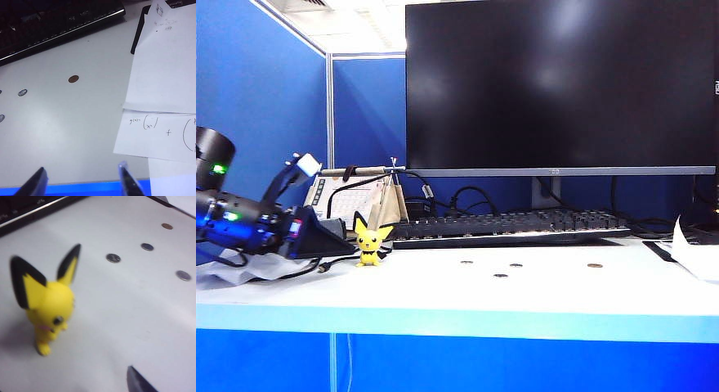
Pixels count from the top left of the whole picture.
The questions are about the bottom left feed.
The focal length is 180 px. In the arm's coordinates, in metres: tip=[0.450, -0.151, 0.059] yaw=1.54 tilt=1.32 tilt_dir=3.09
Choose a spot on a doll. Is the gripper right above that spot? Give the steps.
Doll: pixel (48, 306)
Going straight down, the gripper lands at: (53, 391)
Offset right in the picture ~ -0.006 m
Offset up in the picture ~ 0.027 m
Picture right, in the arm's axes = (cos(yaw), sin(yaw)) = (cos(1.54), sin(1.54)) = (0.031, 1.000)
Picture up, in the arm's axes = (-sin(yaw), cos(yaw)) = (-1.000, 0.031)
Move = offset right * picture right + offset up * picture up = -0.006 * (0.031, 1.000) + 0.027 * (-1.000, 0.031) = (-0.027, -0.005) m
Goal = tip + move = (0.450, -0.151) + (-0.027, -0.005) = (0.423, -0.156) m
Length of the move = sqrt((-0.027)**2 + (-0.005)**2) = 0.027 m
Lined up (within 0.02 m)? 0.027 >= 0.02, so no
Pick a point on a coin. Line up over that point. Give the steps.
Coin: pixel (167, 226)
Going straight down, the gripper lands at: (53, 391)
Offset right in the picture ~ 0.178 m
Offset up in the picture ~ 0.284 m
Picture right, in the arm's axes = (cos(yaw), sin(yaw)) = (cos(1.54), sin(1.54)) = (0.031, 1.000)
Picture up, in the arm's axes = (-sin(yaw), cos(yaw)) = (-1.000, 0.031)
Move = offset right * picture right + offset up * picture up = 0.178 * (0.031, 1.000) + 0.284 * (-1.000, 0.031) = (-0.278, 0.187) m
Goal = tip + move = (0.450, -0.151) + (-0.278, 0.187) = (0.172, 0.036) m
Length of the move = sqrt((-0.278)**2 + 0.187**2) = 0.335 m
Lined up before the move (within 0.02 m)? 0.335 >= 0.02, so no
